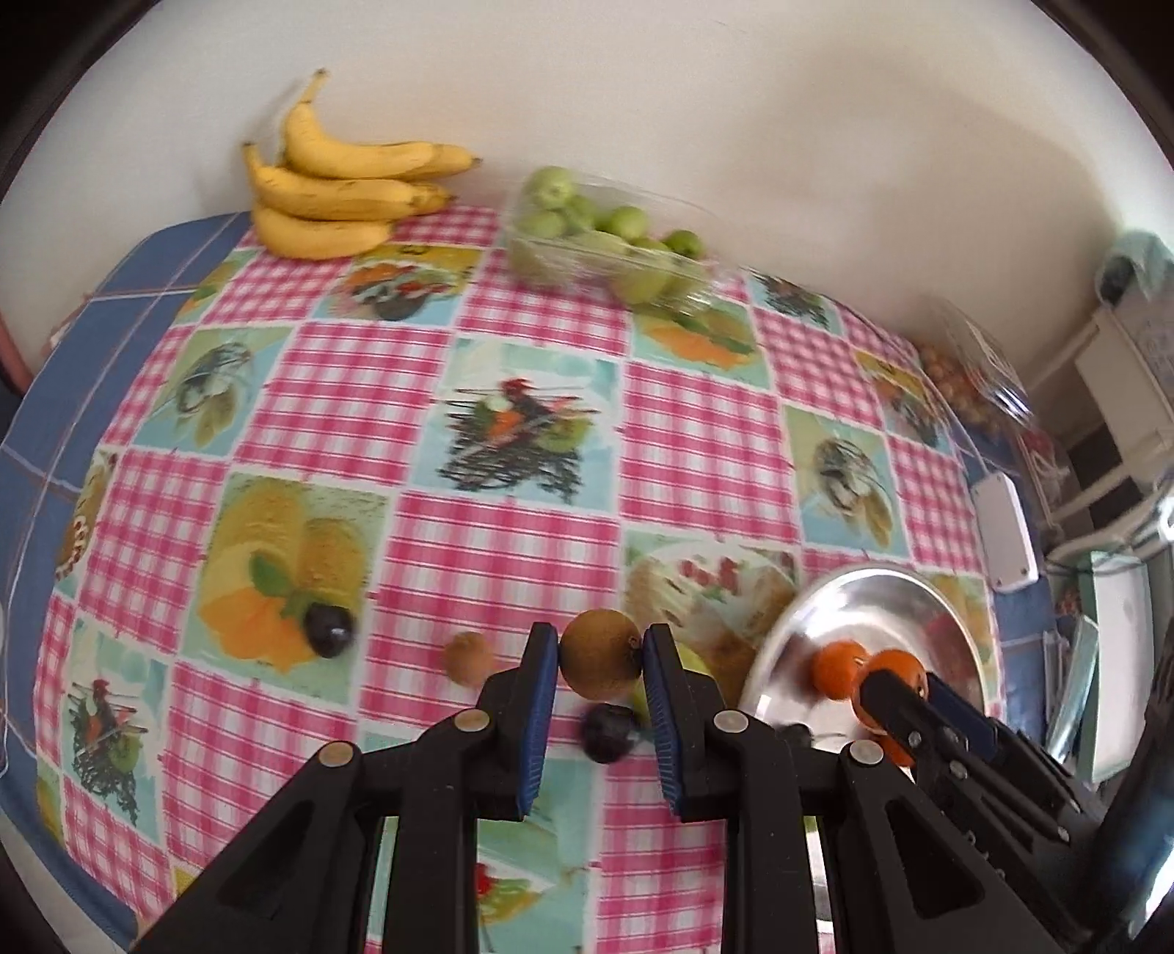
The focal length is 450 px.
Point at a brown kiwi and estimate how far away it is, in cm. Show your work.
Location: (601, 641)
Edge pixels: (600, 609), (600, 701)
Apparent size = 701 − 609 = 92 px
Physical size ≈ 2.6 cm
Depth = focal length × physical size / apparent size = 450 × 2.6 / 92 = 12.7 cm
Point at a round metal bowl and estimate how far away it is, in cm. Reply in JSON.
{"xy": [874, 604], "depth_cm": 25.4}
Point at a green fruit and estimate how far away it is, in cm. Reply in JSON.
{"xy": [552, 187], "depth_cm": 29.6}
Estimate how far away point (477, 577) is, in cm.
22.3
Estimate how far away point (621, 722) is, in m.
0.188
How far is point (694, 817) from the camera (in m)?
0.063
